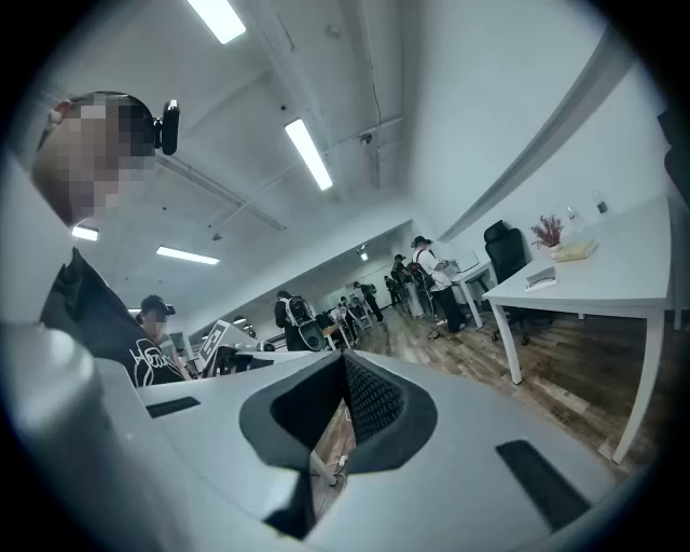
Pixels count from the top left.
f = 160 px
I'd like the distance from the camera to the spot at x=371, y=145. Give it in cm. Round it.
The camera is 225 centimetres from the spot at x=371, y=145.

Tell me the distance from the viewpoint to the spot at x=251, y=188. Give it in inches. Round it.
Its depth is about 91 inches.

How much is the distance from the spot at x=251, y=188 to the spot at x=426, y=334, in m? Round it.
Roughly 3.92 metres.

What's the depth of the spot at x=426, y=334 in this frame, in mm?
It's about 2641 millimetres away.

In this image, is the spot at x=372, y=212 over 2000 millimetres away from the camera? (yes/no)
Yes.

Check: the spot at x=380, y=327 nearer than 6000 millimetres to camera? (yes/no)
Yes.

